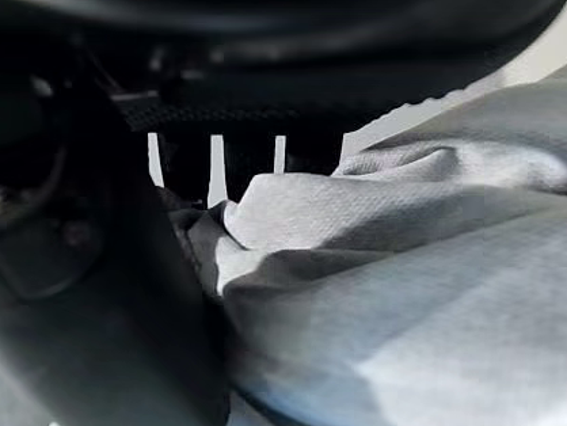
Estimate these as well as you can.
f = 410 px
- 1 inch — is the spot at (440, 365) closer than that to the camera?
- No.
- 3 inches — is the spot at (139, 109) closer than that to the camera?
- Yes.
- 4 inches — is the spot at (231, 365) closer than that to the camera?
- Yes.
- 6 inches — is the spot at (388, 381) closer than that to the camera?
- Yes.
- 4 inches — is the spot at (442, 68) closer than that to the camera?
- Yes.
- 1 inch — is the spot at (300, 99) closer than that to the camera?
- No.
